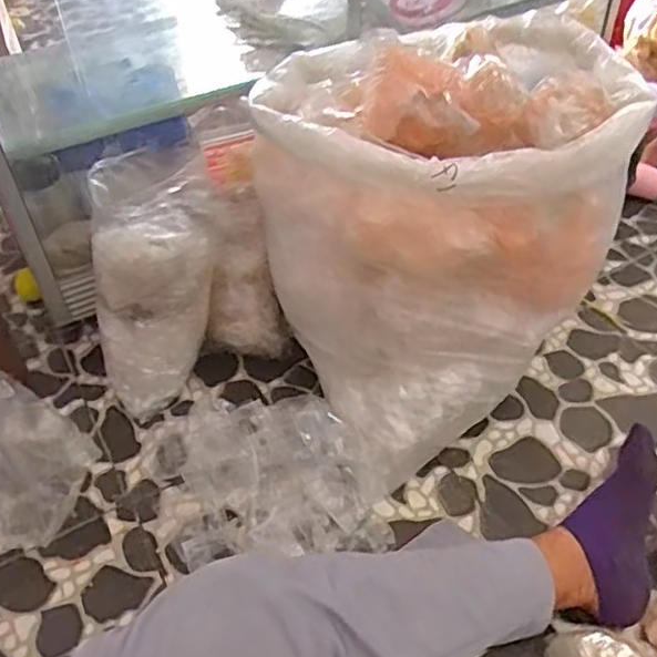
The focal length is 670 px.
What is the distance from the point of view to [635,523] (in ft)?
2.613

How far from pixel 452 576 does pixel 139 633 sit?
0.318m

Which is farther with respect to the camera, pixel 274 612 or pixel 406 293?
pixel 406 293

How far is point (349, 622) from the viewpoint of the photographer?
606 millimetres

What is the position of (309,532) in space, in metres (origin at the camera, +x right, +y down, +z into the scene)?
(-0.023, 0.239, 0.792)

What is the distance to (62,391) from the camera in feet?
3.444

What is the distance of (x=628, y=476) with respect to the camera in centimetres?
81.6

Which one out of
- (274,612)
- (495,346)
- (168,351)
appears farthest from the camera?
(168,351)

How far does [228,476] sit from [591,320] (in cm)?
66.3

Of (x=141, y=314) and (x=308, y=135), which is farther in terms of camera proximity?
(x=141, y=314)

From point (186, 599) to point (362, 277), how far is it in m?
0.423

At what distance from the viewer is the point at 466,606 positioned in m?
0.667

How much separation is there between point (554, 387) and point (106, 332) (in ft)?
2.207

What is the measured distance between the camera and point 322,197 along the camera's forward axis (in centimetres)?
80.6

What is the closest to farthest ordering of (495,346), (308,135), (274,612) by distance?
(274,612) < (308,135) < (495,346)

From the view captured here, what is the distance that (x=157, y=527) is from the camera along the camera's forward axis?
2.908 ft

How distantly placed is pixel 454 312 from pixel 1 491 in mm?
654

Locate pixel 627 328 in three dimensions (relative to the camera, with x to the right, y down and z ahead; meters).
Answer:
(0.493, -0.001, 1.118)

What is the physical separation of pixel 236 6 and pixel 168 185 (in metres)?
0.528

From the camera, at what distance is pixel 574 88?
0.762m

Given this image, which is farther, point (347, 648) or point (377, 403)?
point (377, 403)

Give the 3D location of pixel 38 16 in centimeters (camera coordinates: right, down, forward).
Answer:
(-87.9, -94.6, 197.6)

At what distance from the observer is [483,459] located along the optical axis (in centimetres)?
95.4
